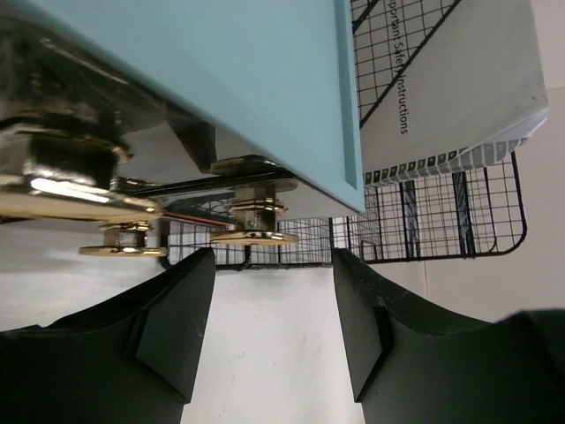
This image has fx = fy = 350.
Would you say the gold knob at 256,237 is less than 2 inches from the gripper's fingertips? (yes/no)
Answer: Yes.
